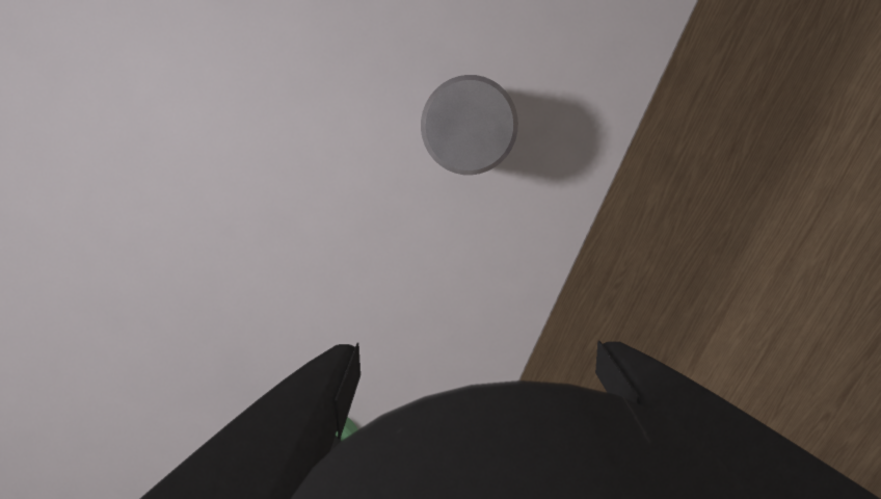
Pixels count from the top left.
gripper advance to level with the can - 24 cm
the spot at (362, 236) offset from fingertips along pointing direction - 35 cm
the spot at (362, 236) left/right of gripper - Left
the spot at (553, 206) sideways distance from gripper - Right: 10 cm
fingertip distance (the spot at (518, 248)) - 36 cm
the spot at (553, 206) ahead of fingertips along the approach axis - 35 cm
